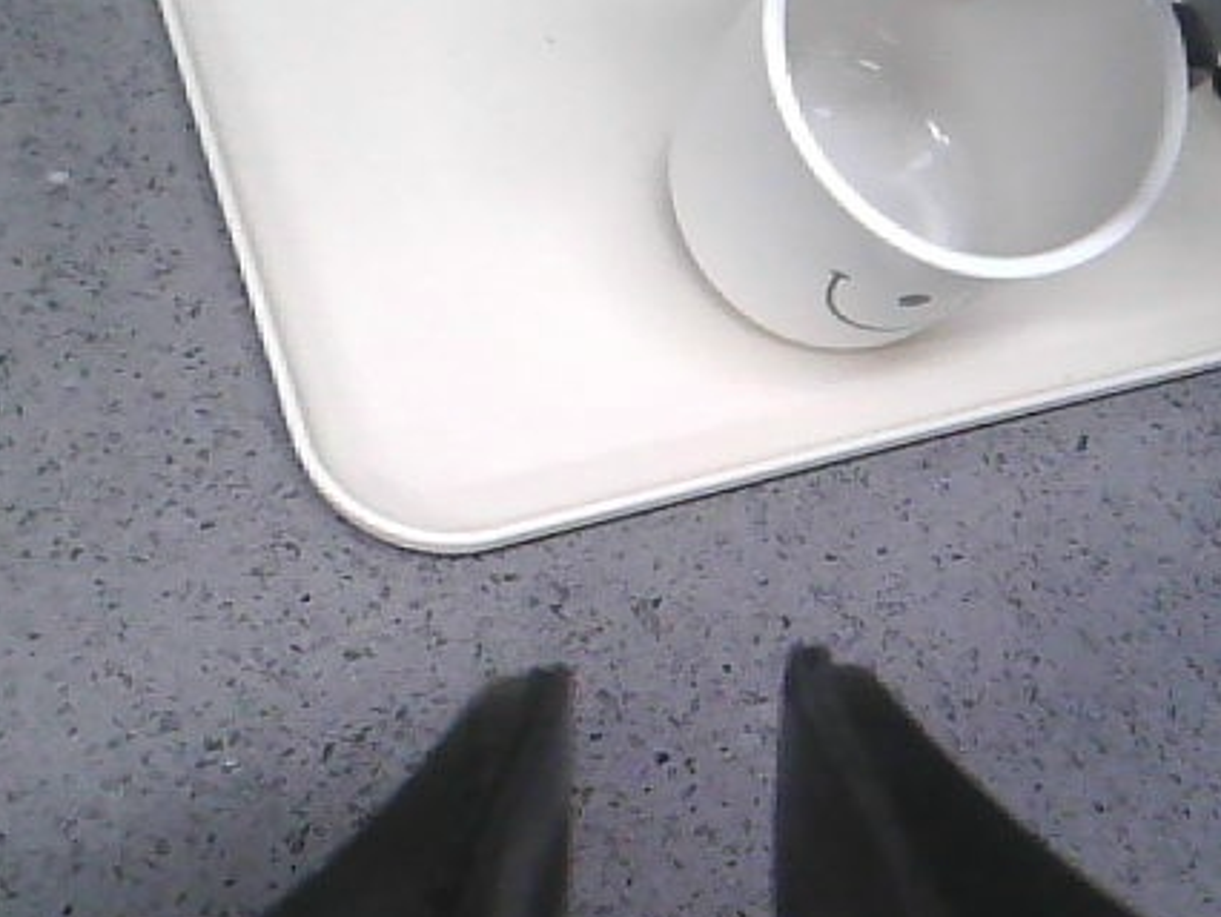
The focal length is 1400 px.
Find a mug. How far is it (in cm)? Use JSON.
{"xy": [932, 110], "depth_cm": 35.5}
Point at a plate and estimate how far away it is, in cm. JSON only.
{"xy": [451, 181], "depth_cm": 35.7}
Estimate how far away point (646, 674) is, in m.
0.305
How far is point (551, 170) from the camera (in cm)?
36.7
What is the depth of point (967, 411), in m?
0.350
